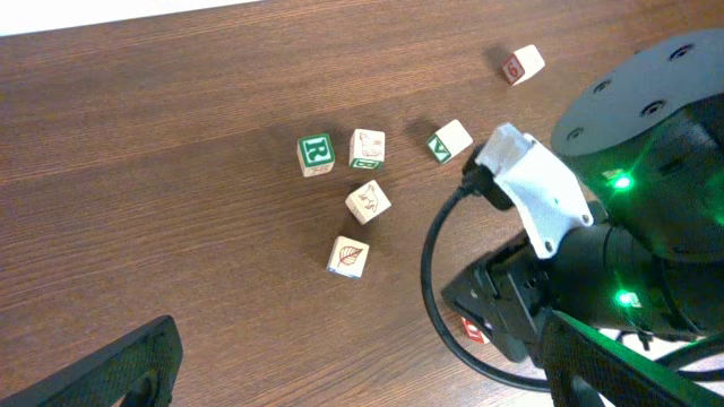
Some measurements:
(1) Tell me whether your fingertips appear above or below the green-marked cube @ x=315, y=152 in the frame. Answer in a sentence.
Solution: In the frame, the fingertips are below the green-marked cube @ x=315, y=152.
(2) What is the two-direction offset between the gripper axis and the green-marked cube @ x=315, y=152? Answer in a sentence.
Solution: You'd move 0.045 m to the left and 0.037 m down.
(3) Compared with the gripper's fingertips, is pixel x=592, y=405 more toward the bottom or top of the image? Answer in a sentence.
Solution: Pixel x=592, y=405 is closer to the bottom edge than the gripper's fingertips.
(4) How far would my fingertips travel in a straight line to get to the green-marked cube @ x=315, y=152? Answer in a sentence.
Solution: It measures 0.270 m.
